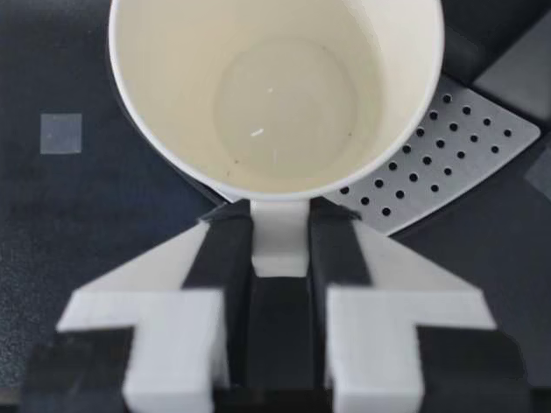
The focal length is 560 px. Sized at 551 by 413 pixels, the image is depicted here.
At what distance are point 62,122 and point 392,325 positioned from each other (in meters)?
0.228

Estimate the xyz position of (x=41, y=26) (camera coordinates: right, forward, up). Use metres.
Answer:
(-0.109, 0.261, 0.084)

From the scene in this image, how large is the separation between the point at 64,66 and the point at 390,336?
0.782ft

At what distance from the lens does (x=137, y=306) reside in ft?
0.224

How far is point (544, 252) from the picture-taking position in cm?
25.2

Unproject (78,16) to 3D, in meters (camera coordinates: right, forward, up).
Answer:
(-0.092, 0.261, 0.089)

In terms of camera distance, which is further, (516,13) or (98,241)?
(98,241)

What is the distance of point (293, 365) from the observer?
0.246m

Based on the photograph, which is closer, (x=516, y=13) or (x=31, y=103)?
(x=516, y=13)

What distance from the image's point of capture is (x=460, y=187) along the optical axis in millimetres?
220

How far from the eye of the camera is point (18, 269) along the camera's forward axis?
0.250 meters

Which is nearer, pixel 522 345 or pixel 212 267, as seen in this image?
pixel 212 267

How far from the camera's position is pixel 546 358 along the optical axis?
247 mm

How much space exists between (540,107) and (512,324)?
97mm

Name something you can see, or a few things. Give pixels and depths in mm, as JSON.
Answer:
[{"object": "perforated tray", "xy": [441, 157], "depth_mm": 222}]

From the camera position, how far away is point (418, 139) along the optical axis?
0.732 feet

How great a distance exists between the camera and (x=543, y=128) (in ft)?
0.744
